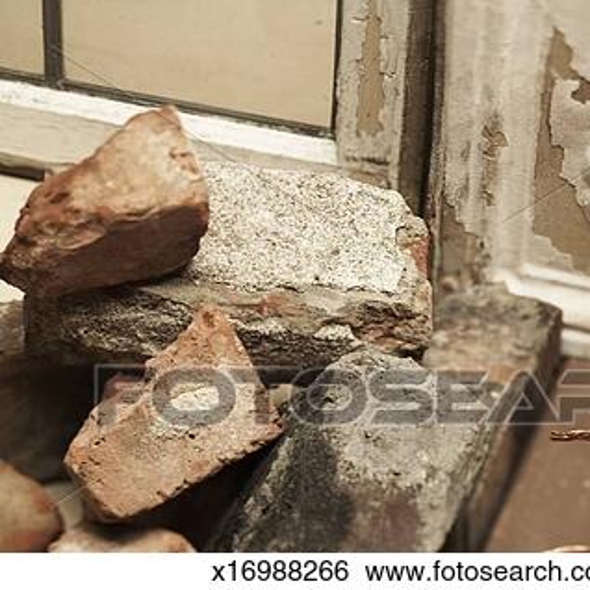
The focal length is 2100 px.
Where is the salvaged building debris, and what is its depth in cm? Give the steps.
Position in the image: (268, 279)
Edge pixels: (26, 327), (427, 245)
Apparent size = sqrt((427 - 26)^2 + (327 - 245)^2) = 409 px
Actual size ≈ 20.0 cm
Depth = focal length * actual size / apparent size = 2100 * 20.0 / 409 = 102.7 cm
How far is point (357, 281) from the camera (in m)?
1.028
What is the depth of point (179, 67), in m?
1.093
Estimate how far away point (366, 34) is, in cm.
108.3
